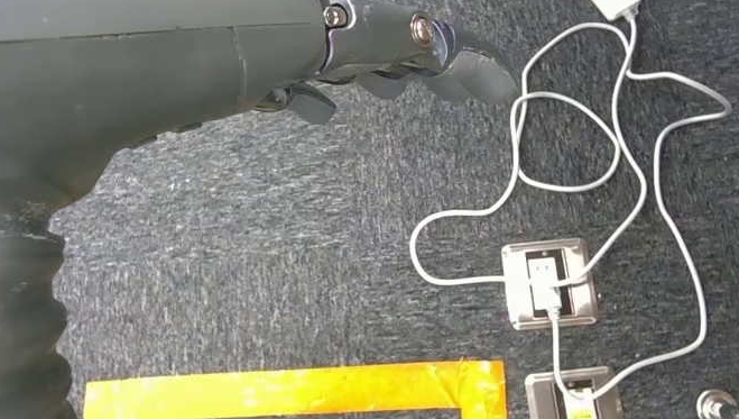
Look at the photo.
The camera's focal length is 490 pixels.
If I'm looking through this camera, how far away is the spot at pixel (242, 330) in centimeters? Just the number.
74.5
Estimate the camera's range to the spot at pixel (288, 418). Report lengths in centimeters. Just the number.
70.0
From the camera, how far is the spot at pixel (631, 126) in centimeters? Just the number.
76.9
Estimate the real-world distance between the spot at pixel (137, 202) and the spot at pixel (631, 126). Report lengths in centimeters. Just the number.
82.8
